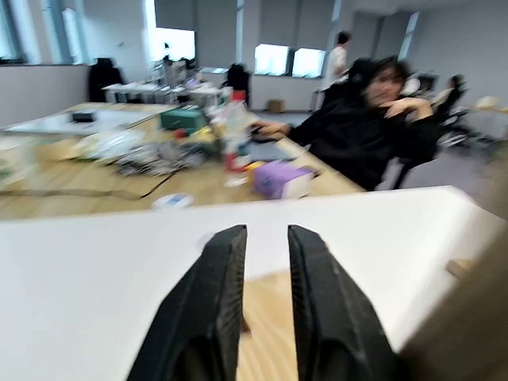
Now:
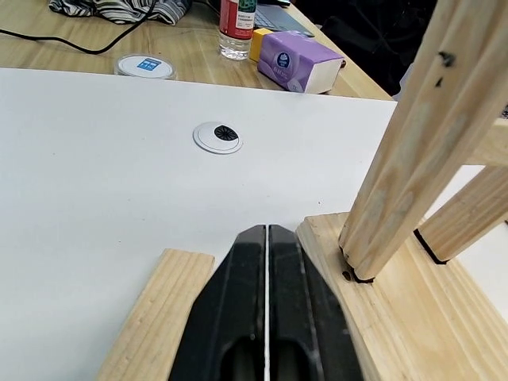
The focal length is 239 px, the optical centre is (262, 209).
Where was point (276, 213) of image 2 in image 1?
[259, 290]
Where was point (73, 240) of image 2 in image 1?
[116, 320]
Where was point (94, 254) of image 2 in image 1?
[128, 328]
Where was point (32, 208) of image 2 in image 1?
[93, 301]
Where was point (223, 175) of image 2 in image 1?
hidden
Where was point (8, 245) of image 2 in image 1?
[76, 326]
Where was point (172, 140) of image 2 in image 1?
[187, 247]
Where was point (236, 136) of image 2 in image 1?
hidden
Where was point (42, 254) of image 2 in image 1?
[97, 330]
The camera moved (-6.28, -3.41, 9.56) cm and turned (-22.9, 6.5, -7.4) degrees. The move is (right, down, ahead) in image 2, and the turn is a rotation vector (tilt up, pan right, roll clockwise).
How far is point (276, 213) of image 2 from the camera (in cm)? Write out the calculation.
Same point in image 1: (259, 290)
Lens distortion: small
Corrected for the turn = (259, 290) rotated by (22.9, -6.5, 7.4) degrees = (228, 189)
Parallax in x = 228 - 276 = -48 px
Pixels from centre = 228 - 262 = -34 px
Depth = (focal length * move right - pixels from centre * move ahead) / parallax = (239 * (-6.28) - (-34) * 9.56) / (-48) = (-1500.92 - (-325.04)) / (-48) = -1175.88 / (-48) = 24.5 cm
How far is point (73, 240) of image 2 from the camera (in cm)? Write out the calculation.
Same point in image 1: (116, 320)
Lens distortion: small
Corrected for the turn = (116, 320) rotated by (22.9, -6.5, 7.4) degrees = (83, 201)
Parallax in y = 201 - 240 = -39 px
Pixels from centre = 201 - 209 = -8 px
Depth = (focal length * move down - pixels from centre * move ahead) / parallax = (239 * (-3.41) - (-8) * 9.56) / (-39) = (-814.99 - (-76.48)) / (-39) = -738.51 / (-39) = 18.9 cm
